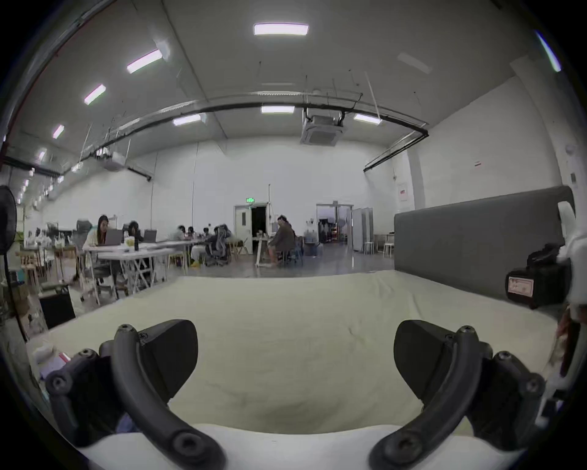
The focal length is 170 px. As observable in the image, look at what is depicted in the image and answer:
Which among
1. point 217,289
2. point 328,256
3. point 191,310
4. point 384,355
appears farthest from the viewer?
point 328,256

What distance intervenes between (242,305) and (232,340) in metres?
0.33

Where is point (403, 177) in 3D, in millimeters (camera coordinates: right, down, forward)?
(5238, -2754, 6990)

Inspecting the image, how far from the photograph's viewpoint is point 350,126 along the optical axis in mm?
6307

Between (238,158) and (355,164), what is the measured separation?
5.46 meters

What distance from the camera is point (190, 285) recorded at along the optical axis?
111.5 centimetres

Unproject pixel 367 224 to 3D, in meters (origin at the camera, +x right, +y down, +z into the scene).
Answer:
(2.923, -0.428, 6.505)

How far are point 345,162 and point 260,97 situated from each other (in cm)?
478.1

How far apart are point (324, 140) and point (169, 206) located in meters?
7.14

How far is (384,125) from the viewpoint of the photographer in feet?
19.39

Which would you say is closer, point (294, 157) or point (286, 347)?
point (286, 347)

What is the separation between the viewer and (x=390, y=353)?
374 millimetres

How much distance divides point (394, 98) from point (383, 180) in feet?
14.11

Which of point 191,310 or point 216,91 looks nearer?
point 191,310

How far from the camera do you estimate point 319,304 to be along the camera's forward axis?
822mm

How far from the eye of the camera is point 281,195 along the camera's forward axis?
286.50 inches

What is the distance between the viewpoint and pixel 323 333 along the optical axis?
0.55m

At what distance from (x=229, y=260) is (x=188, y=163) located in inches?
207.80

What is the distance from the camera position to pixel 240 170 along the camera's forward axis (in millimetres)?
7079

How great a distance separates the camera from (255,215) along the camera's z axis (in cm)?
718.6

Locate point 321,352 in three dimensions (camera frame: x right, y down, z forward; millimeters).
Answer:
(82, 347, 440)

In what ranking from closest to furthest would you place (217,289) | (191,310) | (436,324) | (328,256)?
(436,324) < (191,310) < (217,289) < (328,256)

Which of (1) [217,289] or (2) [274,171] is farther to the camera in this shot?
(2) [274,171]
